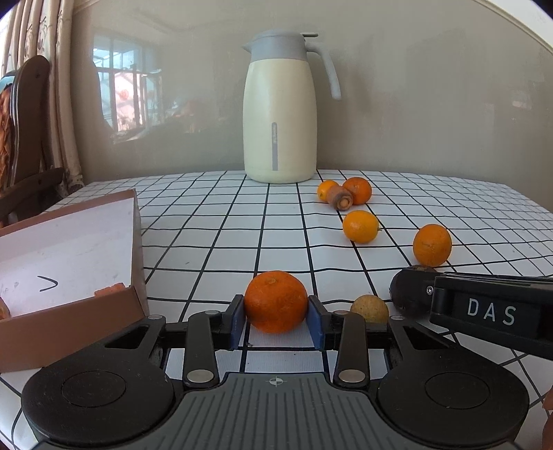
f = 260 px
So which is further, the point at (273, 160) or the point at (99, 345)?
the point at (273, 160)
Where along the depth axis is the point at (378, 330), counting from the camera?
approx. 9.0 centimetres
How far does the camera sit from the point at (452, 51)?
approx. 39.1 centimetres
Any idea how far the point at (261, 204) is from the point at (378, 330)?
approx. 28.4 centimetres
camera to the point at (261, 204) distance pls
approx. 35.5 centimetres
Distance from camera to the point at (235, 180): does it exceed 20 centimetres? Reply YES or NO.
YES
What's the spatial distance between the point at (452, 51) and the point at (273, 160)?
approx. 54.8 centimetres
